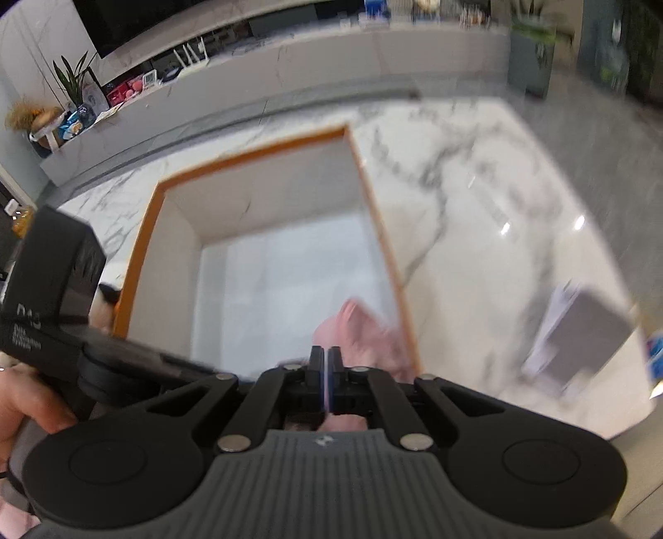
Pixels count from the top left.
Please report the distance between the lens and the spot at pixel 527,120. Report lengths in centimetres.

102.4 centimetres.

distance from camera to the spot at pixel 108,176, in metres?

1.524 metres.

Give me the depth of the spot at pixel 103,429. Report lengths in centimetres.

5.0 centimetres.

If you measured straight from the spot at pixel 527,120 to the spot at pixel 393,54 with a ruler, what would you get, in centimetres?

74.1 centimetres.

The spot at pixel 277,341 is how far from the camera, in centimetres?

29.3 centimetres.

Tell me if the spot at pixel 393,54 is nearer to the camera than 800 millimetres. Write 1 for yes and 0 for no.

0

